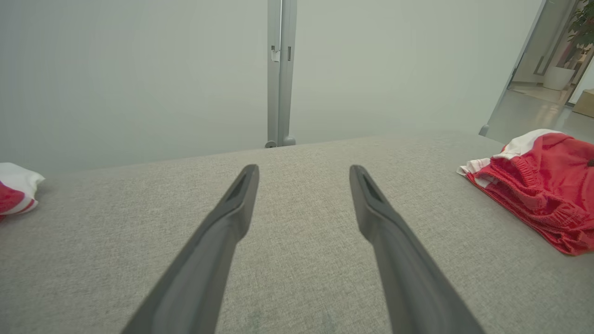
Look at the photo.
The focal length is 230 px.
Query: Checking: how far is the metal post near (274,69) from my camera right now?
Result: 55.7 cm
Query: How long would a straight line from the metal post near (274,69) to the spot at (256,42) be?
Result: 7.2 cm
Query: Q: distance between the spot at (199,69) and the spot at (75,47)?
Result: 21.5 cm
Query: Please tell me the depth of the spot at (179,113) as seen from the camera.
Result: 51.4 cm
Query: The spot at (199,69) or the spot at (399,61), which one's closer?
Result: the spot at (199,69)
